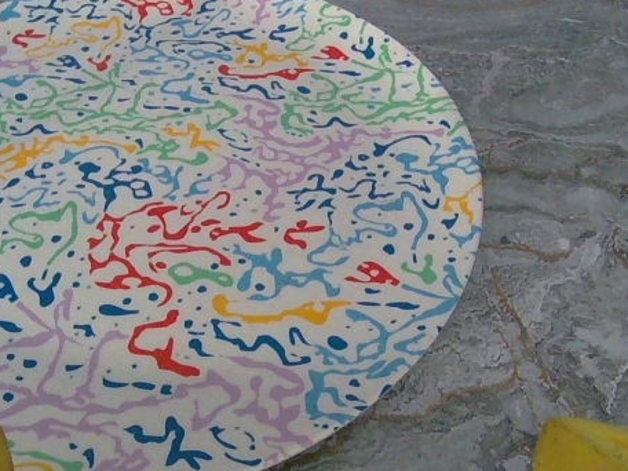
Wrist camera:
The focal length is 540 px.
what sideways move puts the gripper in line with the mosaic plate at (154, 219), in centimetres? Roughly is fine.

Just about 4 centimetres left.

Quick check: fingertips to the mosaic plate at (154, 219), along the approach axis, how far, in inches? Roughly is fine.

That'd be 4 inches.

